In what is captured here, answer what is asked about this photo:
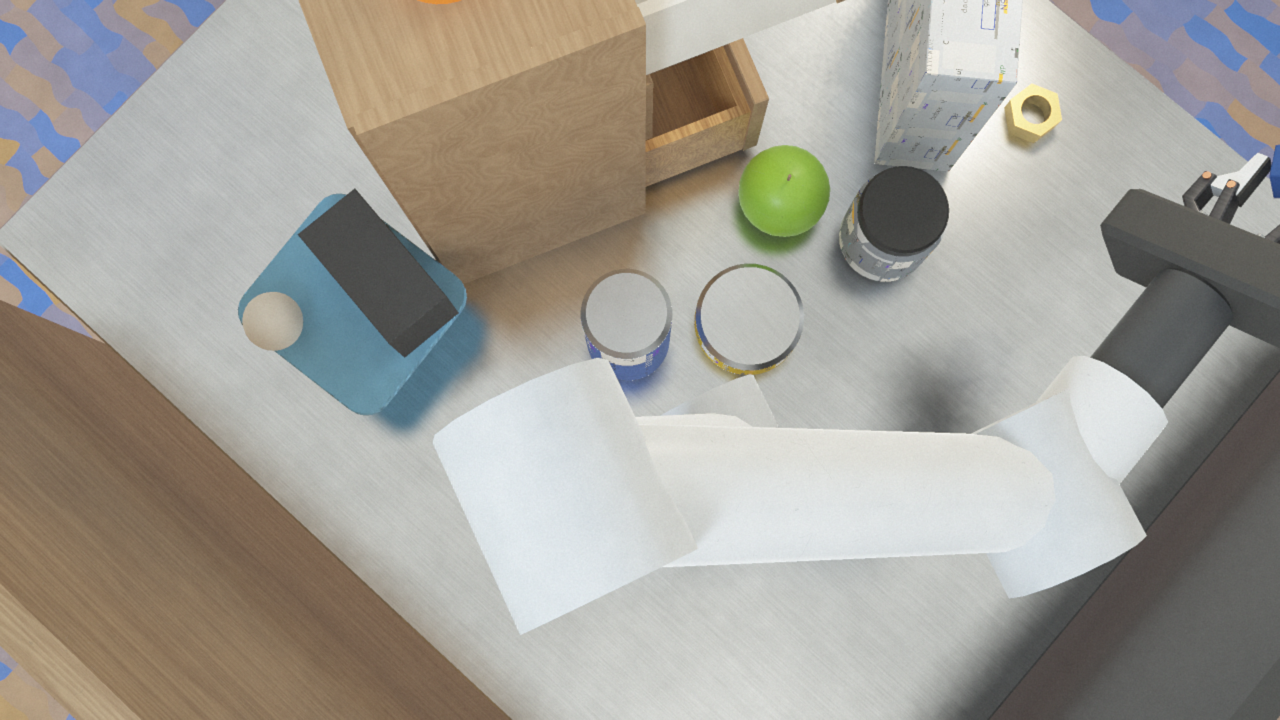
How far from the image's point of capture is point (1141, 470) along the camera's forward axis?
1092 mm

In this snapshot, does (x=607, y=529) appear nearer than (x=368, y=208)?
Yes

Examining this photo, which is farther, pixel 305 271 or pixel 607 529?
pixel 305 271

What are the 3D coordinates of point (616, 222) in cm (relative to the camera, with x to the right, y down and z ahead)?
(-1.9, -11.1, 111.7)

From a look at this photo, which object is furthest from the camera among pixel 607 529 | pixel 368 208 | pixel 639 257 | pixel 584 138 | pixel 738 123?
pixel 639 257

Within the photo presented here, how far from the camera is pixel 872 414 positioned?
1099 mm

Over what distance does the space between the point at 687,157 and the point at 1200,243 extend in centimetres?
44.6

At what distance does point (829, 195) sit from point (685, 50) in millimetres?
272

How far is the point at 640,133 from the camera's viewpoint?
2.997 feet

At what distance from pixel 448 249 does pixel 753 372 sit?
0.259 m

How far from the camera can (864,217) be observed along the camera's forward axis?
1024 mm

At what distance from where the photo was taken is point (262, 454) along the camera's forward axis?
1.096 meters

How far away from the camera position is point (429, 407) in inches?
43.35

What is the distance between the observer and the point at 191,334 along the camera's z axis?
1.110 meters

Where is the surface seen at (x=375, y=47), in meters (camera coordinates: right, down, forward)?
(-0.140, -0.166, 0.733)

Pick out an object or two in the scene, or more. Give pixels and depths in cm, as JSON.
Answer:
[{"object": "can", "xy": [748, 319], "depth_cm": 107.5}, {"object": "jar", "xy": [894, 223], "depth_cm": 102.4}]

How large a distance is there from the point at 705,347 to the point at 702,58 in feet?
0.750

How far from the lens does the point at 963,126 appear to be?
3.338 ft
